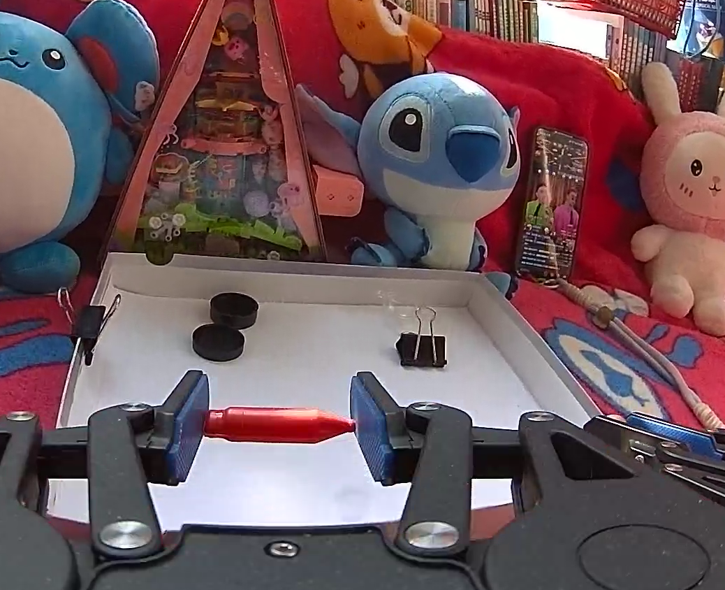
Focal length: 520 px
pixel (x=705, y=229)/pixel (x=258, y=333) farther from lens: Pixel (x=705, y=229).
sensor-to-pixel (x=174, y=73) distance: 30.7 cm.
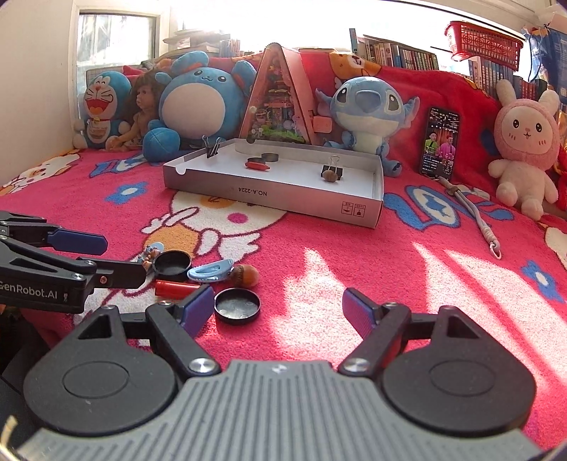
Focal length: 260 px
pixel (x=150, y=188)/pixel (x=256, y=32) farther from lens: Pixel (x=256, y=32).
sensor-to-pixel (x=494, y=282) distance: 19.7 cm.
